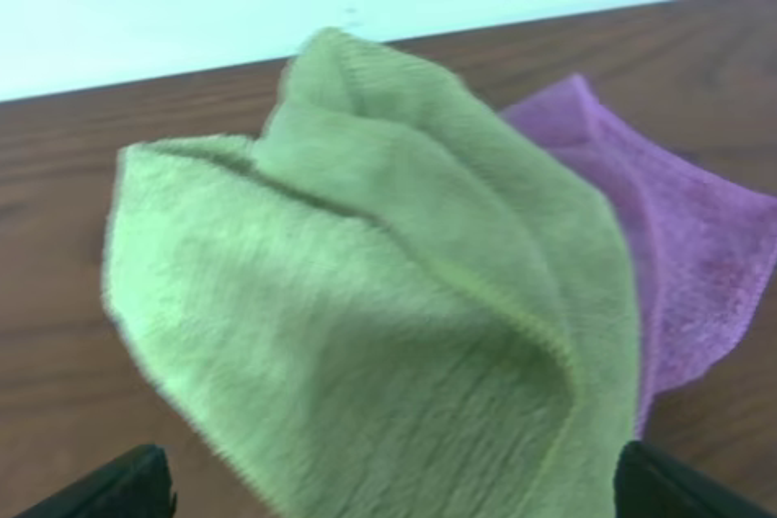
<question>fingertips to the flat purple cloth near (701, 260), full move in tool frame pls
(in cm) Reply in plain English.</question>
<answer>11.7 cm to the right, 0.0 cm up and 11.3 cm forward from the fingertips.</answer>
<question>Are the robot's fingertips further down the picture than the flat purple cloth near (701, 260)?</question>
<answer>Yes.</answer>
